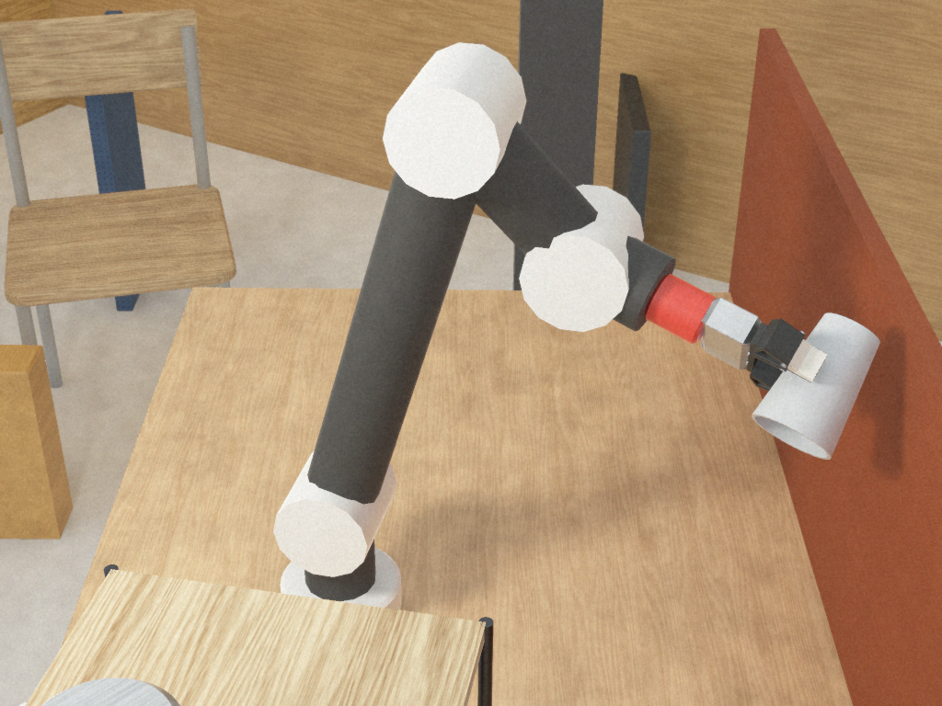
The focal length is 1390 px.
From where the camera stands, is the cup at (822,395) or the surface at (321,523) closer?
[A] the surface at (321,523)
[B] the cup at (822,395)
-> [B]
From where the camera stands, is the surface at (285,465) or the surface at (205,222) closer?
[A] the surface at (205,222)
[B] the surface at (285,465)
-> [B]
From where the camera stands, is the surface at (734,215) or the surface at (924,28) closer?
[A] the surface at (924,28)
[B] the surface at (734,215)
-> [A]
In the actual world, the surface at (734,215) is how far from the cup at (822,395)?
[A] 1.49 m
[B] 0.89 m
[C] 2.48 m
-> [C]
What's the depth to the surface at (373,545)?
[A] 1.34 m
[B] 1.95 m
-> [A]
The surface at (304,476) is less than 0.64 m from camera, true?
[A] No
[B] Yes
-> [A]
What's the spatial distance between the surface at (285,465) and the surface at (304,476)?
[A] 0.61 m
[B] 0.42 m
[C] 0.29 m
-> [C]
